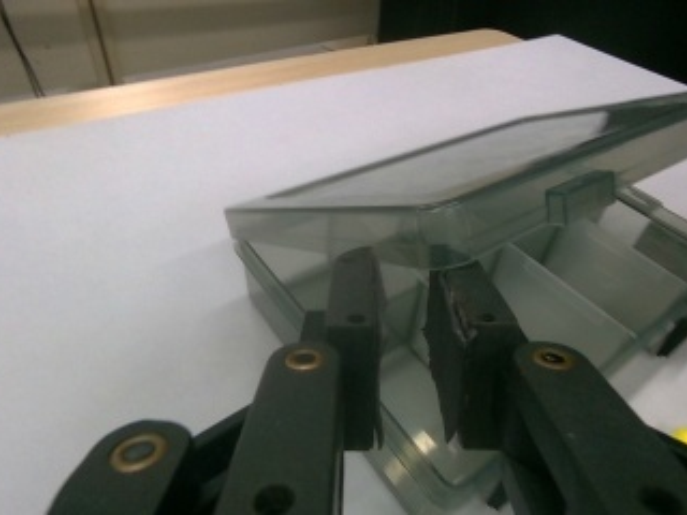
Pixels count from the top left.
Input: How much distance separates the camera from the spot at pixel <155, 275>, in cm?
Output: 23.0 centimetres
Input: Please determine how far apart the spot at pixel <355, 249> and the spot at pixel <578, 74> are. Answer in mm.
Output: 489 millimetres
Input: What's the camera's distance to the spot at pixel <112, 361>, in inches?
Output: 7.6 inches
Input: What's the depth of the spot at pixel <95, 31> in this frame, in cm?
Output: 124.3 centimetres
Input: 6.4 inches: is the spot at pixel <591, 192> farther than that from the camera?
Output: No
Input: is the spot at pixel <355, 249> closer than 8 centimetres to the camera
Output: No
